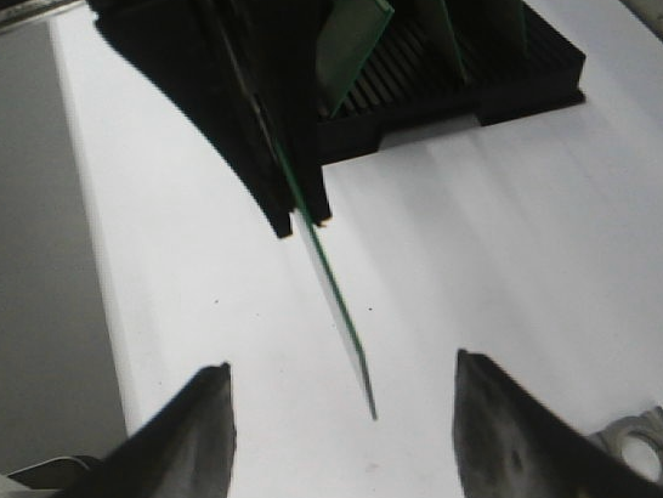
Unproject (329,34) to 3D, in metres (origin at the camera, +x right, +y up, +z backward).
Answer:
(-0.001, 0.145, -0.404)

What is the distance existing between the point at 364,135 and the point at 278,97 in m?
0.272

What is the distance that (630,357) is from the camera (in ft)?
1.157

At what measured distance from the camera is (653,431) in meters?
0.320

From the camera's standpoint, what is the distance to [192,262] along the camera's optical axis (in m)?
0.366

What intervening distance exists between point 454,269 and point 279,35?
0.262 meters

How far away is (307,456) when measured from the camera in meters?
0.309

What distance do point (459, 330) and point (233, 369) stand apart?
133 millimetres

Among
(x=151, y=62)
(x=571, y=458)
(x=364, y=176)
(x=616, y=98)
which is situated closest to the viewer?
(x=571, y=458)

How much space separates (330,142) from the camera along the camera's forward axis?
0.409 meters

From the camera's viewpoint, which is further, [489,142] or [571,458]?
[489,142]

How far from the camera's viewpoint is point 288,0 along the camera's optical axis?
0.136 meters

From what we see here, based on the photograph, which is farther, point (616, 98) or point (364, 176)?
point (616, 98)

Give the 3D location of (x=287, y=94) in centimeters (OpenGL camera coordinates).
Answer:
(-1.1, 3.9, -14.8)

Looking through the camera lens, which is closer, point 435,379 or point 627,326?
point 435,379

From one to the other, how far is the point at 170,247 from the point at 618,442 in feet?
0.901

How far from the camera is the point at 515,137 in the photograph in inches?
17.48

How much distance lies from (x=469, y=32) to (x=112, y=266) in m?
0.311

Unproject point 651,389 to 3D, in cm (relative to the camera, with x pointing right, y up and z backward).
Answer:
(18.1, -7.9, -34.3)

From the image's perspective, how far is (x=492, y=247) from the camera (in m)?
0.388

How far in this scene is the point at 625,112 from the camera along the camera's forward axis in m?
0.467

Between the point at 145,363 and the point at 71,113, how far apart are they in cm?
20.6

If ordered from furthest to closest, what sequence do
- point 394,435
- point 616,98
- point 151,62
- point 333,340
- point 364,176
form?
point 616,98 → point 364,176 → point 333,340 → point 394,435 → point 151,62
